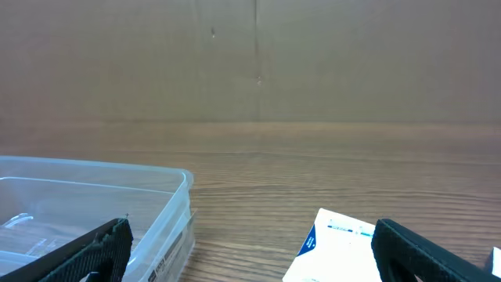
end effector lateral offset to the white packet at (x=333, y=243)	8.7 cm right
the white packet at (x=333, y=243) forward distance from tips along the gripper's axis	12.2 cm
